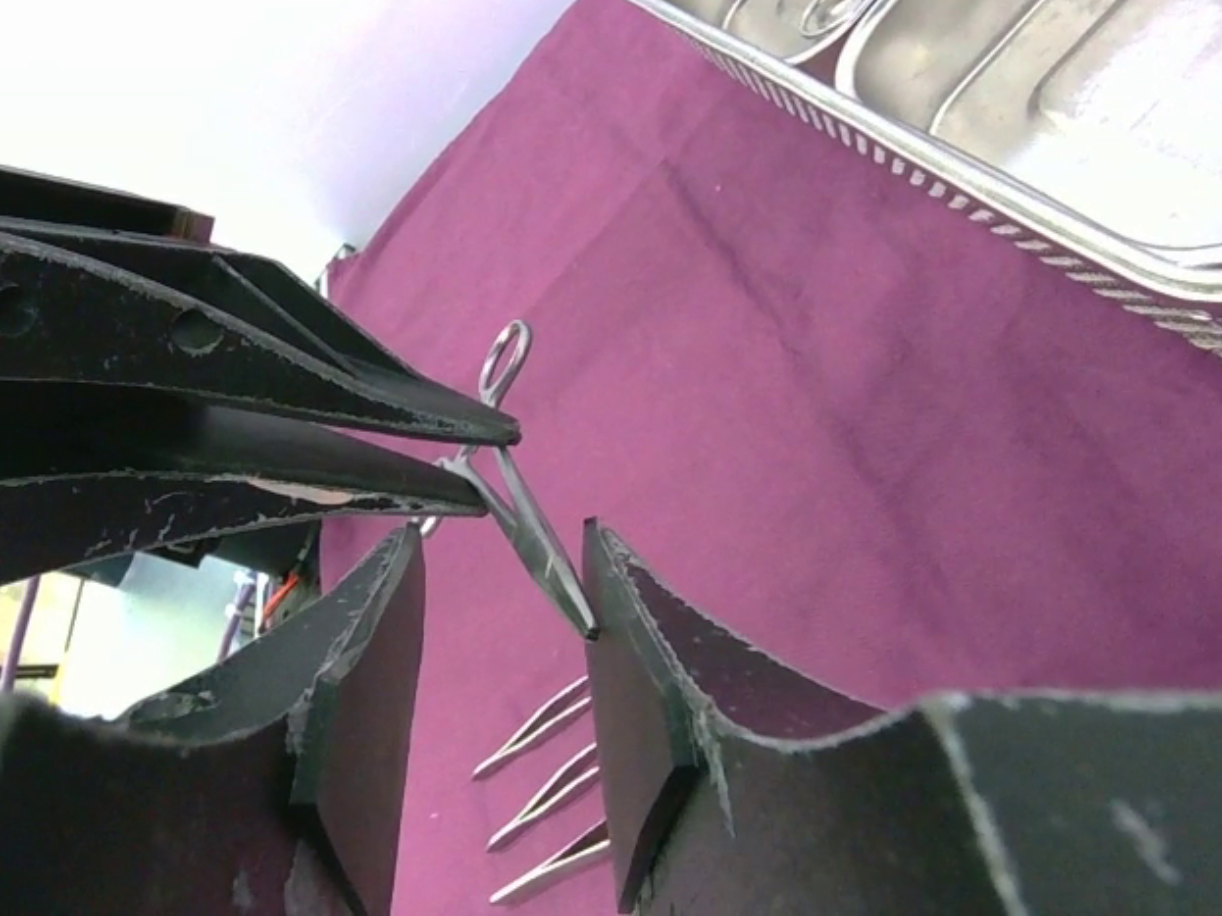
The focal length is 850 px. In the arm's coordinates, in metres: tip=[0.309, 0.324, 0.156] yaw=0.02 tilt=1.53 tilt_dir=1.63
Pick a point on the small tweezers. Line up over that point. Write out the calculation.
Small tweezers: at (563, 709)
Where the gripper would land: (891, 719)
Gap right in the image ≈ -0.126 m
Gap up in the image ≈ 0.036 m
Image right, in the arm's axes = (cos(yaw), sin(yaw)) = (cos(0.02), sin(0.02)) = (1.000, 0.020)
Image up, in the arm's axes = (-sin(yaw), cos(yaw)) = (-0.020, 1.000)
Move = gap right × image right + gap up × image up = -0.126 × (1.000, 0.020) + 0.036 × (-0.020, 1.000) = (-0.127, 0.033) m
Goal = tip + move = (0.309, 0.324) + (-0.127, 0.033) = (0.182, 0.357) m
Distance to move = √((-0.127)² + 0.033²) = 0.131 m
Already lined up (within 0.02 m)? 0.131 ≥ 0.02, so no
